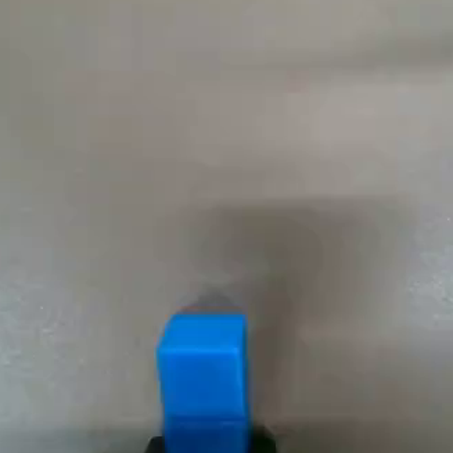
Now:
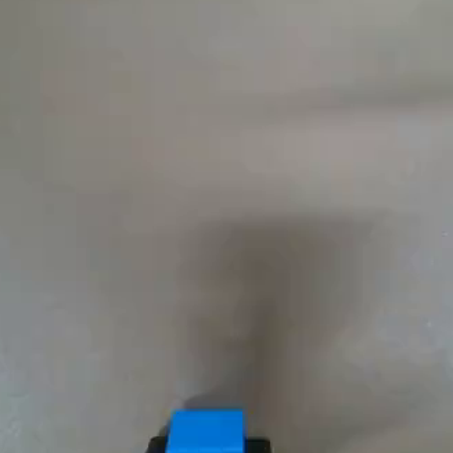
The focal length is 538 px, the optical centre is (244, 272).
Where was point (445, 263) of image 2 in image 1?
[412, 105]
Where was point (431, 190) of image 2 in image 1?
[395, 14]
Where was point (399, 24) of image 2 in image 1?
out of view
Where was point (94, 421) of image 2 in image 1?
[32, 298]
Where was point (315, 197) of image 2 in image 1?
[260, 27]
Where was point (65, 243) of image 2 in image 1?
out of view
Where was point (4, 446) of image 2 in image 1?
out of view
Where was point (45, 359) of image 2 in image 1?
out of view
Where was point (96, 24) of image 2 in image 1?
out of view
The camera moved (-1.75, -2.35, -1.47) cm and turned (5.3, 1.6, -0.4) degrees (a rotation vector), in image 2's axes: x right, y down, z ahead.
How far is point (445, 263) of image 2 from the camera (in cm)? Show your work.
Same point in image 1: (412, 105)
Lens distortion: small
Corrected for the turn = (412, 105) rotated by (-5.3, -1.6, 0.4) degrees = (393, 160)
Disparity in y = 160 - 263 = -103 px
Pixels from centre = 160 - 272 = -112 px
Depth = (focal length · move down - pixels from centre · move ahead) / disparity = (538 · (-2.35) - (-112) · (-1.47)) / (-103) = (-1264.3 - 164.64) / (-103) = -1428.94 / (-103) = 13.9 cm
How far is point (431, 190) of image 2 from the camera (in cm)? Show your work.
Same point in image 1: (395, 14)
Lens distortion: small
Corrected for the turn = (395, 14) rotated by (-5.3, -1.6, 0.4) degrees = (375, 75)
Disparity in y = 75 - 190 = -115 px
Pixels from centre = 75 - 272 = -197 px
Depth = (focal length · move down - pixels from centre · move ahead) / disparity = (538 · (-2.35) - (-197) · (-1.47)) / (-115) = (-1264.3 - 289.59) / (-115) = -1553.89 / (-115) = 13.5 cm
